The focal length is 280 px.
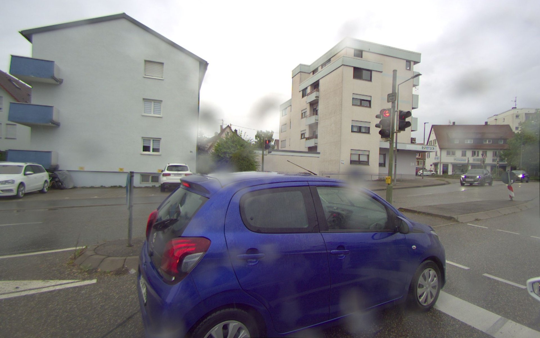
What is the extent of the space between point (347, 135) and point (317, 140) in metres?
4.93

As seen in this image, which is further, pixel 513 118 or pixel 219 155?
pixel 513 118

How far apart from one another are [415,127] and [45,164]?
36985 mm

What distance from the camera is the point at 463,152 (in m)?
67.0

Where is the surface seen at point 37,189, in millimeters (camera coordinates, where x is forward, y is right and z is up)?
(13723, -11618, -872)

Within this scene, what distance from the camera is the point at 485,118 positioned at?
78631 millimetres

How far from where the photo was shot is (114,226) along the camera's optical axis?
18760mm

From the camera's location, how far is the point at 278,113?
51905mm

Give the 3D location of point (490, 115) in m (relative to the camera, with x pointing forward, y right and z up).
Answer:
(75.14, 59.33, 14.35)

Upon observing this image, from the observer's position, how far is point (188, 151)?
2058 centimetres

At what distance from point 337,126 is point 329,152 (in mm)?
2993

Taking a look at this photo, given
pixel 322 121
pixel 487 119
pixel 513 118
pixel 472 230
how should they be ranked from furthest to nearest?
pixel 487 119 → pixel 513 118 → pixel 322 121 → pixel 472 230

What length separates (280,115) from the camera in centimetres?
5120

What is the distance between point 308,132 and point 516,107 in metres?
64.0

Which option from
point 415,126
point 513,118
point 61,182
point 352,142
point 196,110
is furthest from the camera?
point 513,118

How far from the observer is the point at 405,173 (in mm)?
34494

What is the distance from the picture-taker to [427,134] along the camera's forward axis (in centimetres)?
7535

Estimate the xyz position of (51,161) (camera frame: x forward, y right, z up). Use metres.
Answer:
(17.23, -13.75, 0.55)

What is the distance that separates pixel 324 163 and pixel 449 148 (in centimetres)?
5177

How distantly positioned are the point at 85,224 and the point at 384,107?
1943cm

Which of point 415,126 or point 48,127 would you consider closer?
point 48,127

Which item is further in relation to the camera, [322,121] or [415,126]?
[415,126]

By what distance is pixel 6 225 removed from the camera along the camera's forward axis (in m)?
6.61
